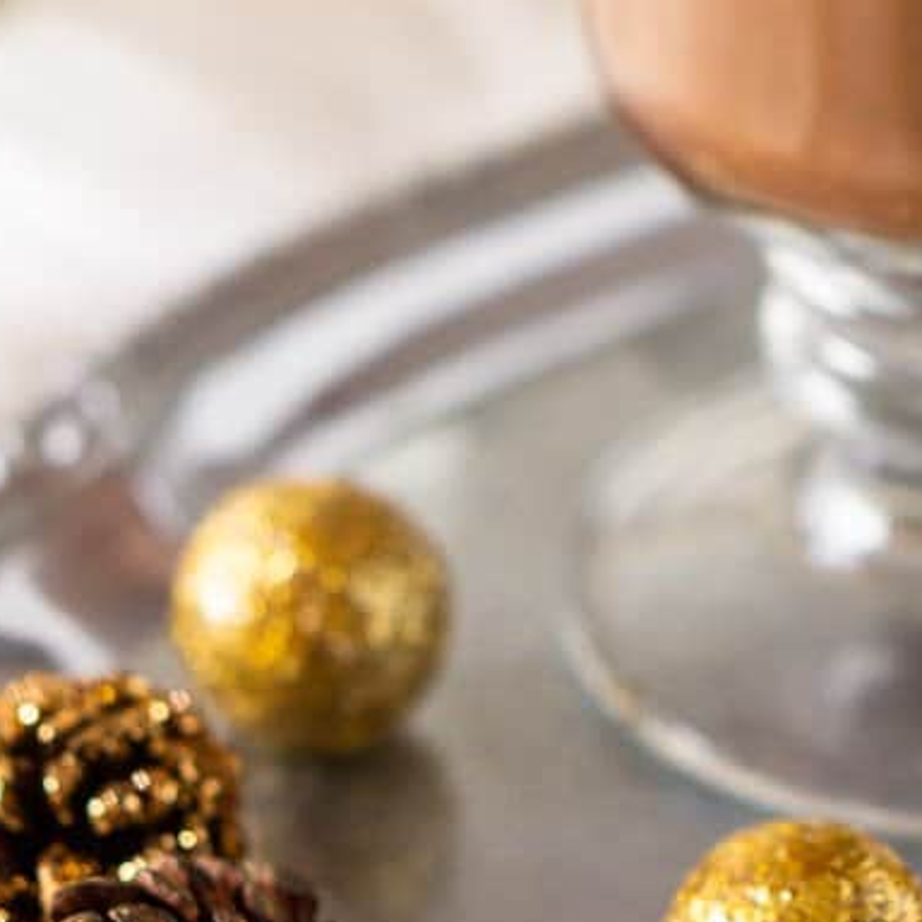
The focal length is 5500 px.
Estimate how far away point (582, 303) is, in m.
0.570
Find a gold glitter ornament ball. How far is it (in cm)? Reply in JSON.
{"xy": [310, 613], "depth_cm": 49.2}
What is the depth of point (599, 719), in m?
0.508
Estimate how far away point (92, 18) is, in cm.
62.2
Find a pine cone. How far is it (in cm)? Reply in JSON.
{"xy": [61, 798], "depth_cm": 46.5}
